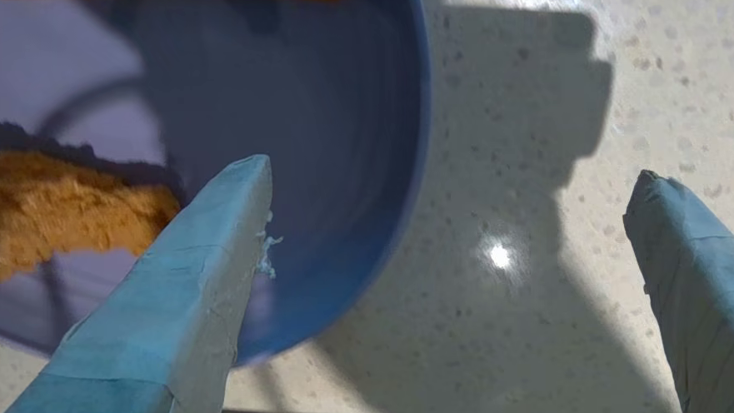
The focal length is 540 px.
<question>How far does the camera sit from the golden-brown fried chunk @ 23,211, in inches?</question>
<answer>6.5 inches</answer>
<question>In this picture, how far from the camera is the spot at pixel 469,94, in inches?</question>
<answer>6.3 inches</answer>
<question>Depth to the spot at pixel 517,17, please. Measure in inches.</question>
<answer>5.8 inches</answer>
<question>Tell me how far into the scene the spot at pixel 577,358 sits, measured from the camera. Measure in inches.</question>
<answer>8.0 inches</answer>
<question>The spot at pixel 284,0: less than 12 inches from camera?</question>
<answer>yes</answer>
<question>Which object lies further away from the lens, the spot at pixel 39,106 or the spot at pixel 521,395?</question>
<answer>the spot at pixel 521,395</answer>
